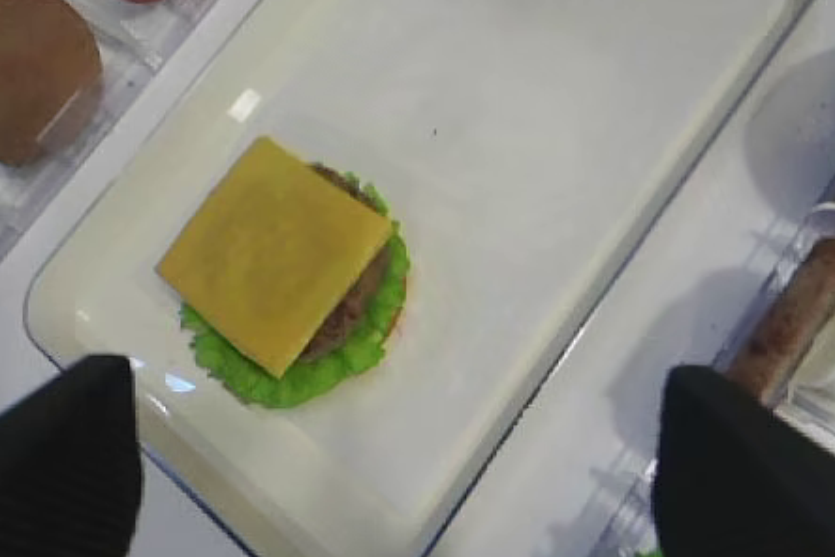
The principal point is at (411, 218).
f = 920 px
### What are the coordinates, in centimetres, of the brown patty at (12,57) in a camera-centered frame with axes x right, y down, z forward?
(-20.9, -8.4, 48.4)

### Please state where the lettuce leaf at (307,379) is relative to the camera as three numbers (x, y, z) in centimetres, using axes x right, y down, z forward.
(-4.6, 7.1, 40.6)

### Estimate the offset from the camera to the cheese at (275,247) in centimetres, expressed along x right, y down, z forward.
(-6.1, 1.3, 41.3)

